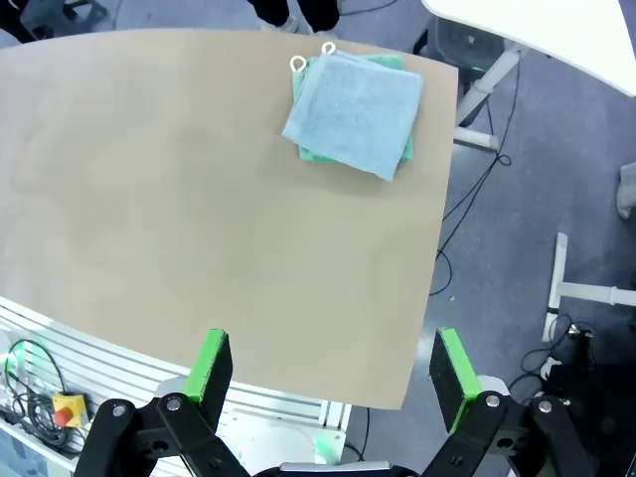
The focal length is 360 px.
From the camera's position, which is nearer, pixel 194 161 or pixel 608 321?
pixel 194 161

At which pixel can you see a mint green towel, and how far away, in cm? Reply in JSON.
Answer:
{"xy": [308, 153], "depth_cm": 54.4}

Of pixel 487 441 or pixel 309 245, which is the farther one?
pixel 309 245

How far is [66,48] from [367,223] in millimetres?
762

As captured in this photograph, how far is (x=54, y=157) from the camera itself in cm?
56.5

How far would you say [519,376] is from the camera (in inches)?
55.87

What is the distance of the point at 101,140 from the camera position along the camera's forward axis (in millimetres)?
564

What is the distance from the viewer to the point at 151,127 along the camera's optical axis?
563mm

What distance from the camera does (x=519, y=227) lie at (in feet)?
4.721

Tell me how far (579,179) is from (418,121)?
1.437 metres

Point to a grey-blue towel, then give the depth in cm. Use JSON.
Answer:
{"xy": [357, 107], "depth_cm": 53.3}

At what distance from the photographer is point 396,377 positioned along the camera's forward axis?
542 millimetres

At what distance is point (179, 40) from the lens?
22.49 inches

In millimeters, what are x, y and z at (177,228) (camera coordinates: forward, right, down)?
(556, -230, -29)

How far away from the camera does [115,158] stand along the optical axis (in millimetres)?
562

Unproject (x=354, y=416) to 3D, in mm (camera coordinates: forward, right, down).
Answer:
(1449, 154, 746)

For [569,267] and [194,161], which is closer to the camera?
[194,161]

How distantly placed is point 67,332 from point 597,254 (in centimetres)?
213.4

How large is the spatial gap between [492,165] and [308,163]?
1.210 m
